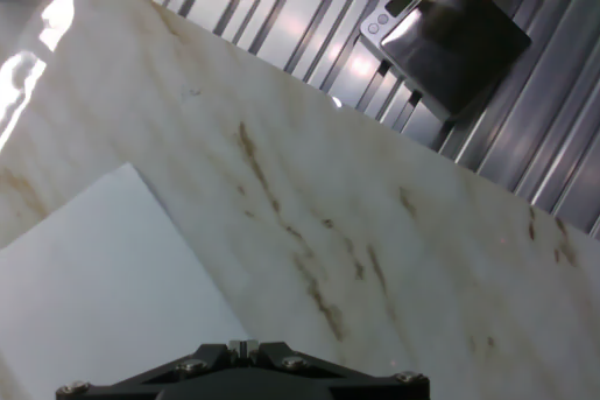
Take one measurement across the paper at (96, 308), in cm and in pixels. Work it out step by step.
True size ≈ 21.4 cm
Endpoints: (10, 367), (188, 248)
Apparent size = √((188 - 10)² + (367 - 248)²) = 214 px
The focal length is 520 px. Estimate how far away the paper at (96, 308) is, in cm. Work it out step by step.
Depth = focal length × true size / apparent size = 520 × 21.4 / 214 = 52.0 cm
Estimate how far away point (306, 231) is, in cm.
51.3
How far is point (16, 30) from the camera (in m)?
0.539
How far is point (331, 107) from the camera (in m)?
0.515
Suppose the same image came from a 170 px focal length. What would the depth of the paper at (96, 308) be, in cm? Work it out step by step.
Depth = focal length × true size / apparent size = 170 × 21.4 / 214 = 17.0 cm
